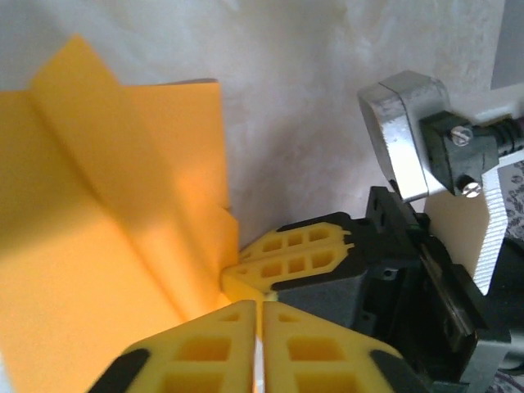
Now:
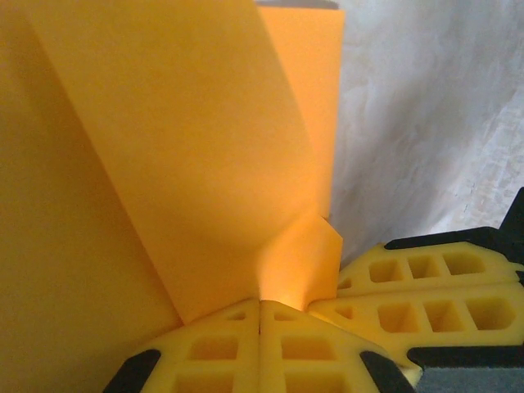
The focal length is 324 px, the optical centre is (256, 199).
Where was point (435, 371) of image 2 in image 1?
[283, 291]
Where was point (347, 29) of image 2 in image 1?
[222, 91]
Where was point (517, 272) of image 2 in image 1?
[344, 235]
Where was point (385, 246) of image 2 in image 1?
[277, 230]
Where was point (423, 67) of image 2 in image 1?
[295, 107]
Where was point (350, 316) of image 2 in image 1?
[244, 273]
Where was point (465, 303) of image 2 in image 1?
[311, 256]
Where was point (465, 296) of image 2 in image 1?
[312, 252]
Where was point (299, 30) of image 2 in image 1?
[184, 96]
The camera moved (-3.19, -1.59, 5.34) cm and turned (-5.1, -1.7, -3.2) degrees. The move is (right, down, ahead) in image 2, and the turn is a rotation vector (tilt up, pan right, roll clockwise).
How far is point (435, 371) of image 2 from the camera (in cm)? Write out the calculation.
Same point in image 1: (283, 291)
Lens distortion: small
With the camera's turn undone = (283, 291) rotated by (5.1, 1.7, 3.2) degrees = (288, 262)
Parallax in x = 288 - 435 = -147 px
Pixels from centre = 288 - 256 = 32 px
Depth = (focal length * move right - pixels from centre * move ahead) / parallax = (324 * (-3.19) - 32 * 5.34) / (-147) = (-1033.56 - 170.88) / (-147) = -1204.44 / (-147) = 8.2 cm
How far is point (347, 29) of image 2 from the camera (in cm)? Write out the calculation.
Same point in image 1: (222, 91)
Lens distortion: small
With the camera's turn undone = (222, 91) rotated by (5.1, 1.7, 3.2) degrees = (238, 57)
Parallax in x = 238 - 347 = -109 px
Pixels from centre = 238 - 256 = -18 px
Depth = (focal length * move right - pixels from centre * move ahead) / parallax = (324 * (-3.19) - (-18) * 5.34) / (-109) = (-1033.56 - (-96.12)) / (-109) = -937.44 / (-109) = 8.6 cm
